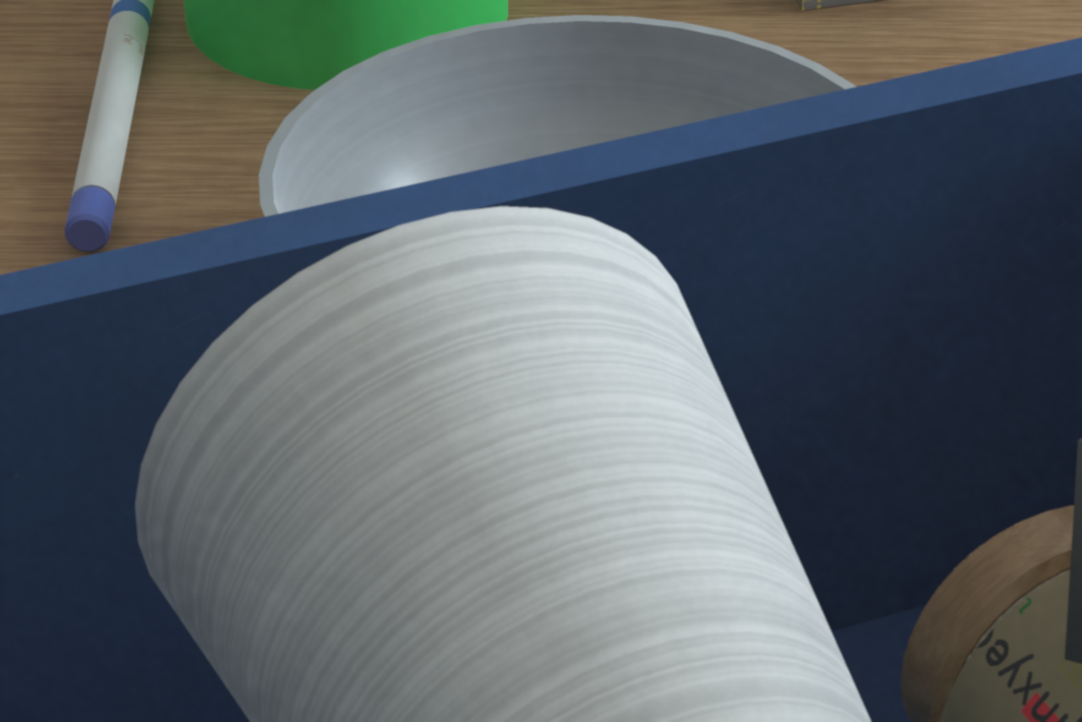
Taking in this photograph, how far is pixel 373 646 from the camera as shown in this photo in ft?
1.335

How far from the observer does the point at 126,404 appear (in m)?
0.516

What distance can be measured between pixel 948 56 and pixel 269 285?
34.3 centimetres

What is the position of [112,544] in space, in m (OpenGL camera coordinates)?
(-0.074, -0.032, -0.531)

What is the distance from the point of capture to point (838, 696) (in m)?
0.405

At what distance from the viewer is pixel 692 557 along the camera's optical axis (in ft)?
1.335

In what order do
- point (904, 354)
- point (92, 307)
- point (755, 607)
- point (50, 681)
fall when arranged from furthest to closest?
1. point (904, 354)
2. point (50, 681)
3. point (92, 307)
4. point (755, 607)

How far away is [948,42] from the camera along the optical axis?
32.29 inches

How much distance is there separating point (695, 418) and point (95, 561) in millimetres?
143

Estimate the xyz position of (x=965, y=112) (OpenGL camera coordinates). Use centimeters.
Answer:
(7.7, 4.5, -55.5)

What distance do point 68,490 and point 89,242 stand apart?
221mm

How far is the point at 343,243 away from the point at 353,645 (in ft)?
0.400

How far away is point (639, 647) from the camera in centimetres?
39.4

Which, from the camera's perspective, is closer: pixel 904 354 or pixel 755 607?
pixel 755 607

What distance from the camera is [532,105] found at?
0.734 metres

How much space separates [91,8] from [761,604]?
0.476 metres

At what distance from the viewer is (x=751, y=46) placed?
719 millimetres

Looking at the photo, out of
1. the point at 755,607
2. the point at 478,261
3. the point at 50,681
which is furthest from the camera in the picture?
the point at 50,681

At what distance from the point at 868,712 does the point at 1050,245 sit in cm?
9.6

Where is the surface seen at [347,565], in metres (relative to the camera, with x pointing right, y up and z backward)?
(-0.026, -0.027, -0.413)

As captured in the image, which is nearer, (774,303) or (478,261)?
(478,261)

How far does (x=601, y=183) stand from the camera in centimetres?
53.1
